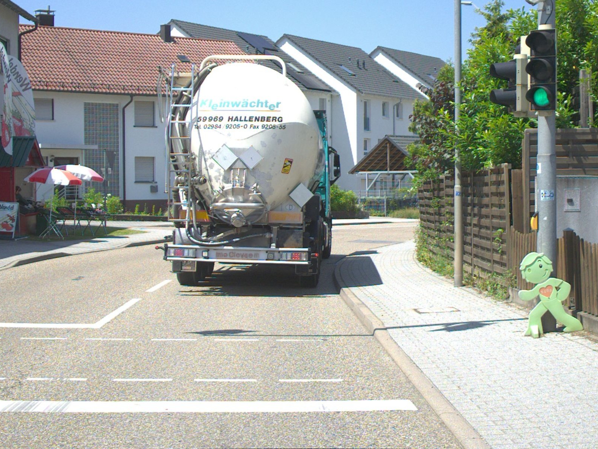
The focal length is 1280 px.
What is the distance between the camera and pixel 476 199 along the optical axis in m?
21.1

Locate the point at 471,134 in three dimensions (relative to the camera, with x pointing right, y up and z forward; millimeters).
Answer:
(2586, 1339, 19237)

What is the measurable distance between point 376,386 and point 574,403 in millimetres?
2033

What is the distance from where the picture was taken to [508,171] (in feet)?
58.4

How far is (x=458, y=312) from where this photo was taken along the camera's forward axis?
1598 centimetres

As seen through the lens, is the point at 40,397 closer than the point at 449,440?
No

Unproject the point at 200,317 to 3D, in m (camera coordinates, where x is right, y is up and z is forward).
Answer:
(-1.30, -1.22, 16.95)

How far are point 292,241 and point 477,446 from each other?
40.9 ft

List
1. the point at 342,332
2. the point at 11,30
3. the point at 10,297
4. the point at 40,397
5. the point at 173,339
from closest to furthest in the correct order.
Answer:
the point at 40,397 < the point at 173,339 < the point at 342,332 < the point at 10,297 < the point at 11,30

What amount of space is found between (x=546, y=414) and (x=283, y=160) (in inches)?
460

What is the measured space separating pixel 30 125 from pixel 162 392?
31.8 m

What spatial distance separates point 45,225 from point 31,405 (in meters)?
31.8

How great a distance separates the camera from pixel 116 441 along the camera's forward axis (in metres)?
8.23

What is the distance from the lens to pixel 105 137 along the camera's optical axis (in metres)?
62.7

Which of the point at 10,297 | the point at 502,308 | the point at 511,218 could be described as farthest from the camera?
the point at 10,297

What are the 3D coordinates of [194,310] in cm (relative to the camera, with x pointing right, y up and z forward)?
(-147, -120, 1806)

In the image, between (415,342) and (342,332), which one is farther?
(342,332)

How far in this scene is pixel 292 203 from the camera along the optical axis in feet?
67.8

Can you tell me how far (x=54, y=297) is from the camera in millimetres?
19674

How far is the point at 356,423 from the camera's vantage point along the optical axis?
889 centimetres

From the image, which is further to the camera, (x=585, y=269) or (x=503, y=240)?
(x=503, y=240)

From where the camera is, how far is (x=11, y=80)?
146ft

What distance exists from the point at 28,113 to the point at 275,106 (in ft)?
73.3
